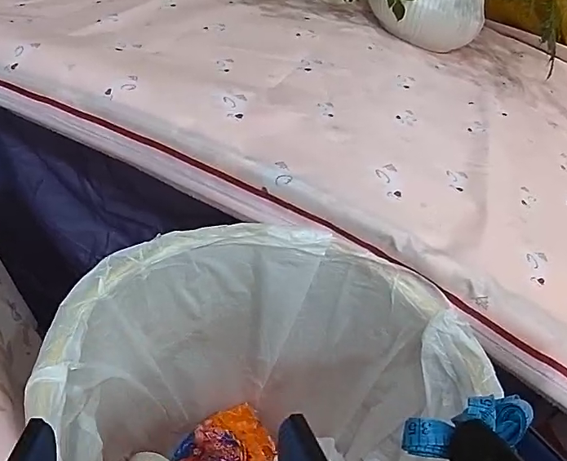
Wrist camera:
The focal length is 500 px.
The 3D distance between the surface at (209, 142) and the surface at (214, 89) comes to 7 cm.
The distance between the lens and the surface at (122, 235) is 67 cm.
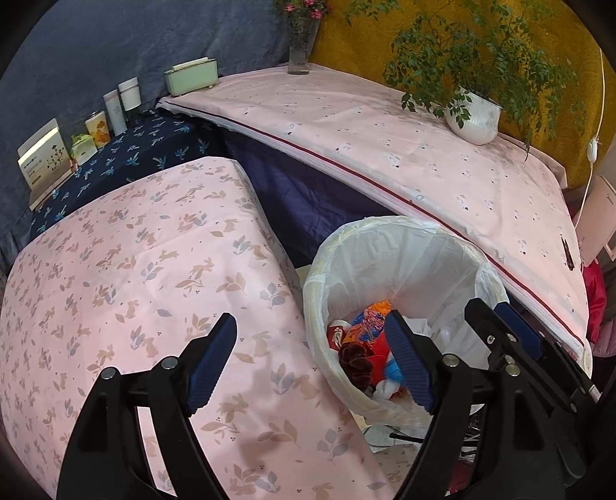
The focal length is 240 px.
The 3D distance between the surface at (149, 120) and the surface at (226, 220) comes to 81 cm.
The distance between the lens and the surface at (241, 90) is 63 cm.
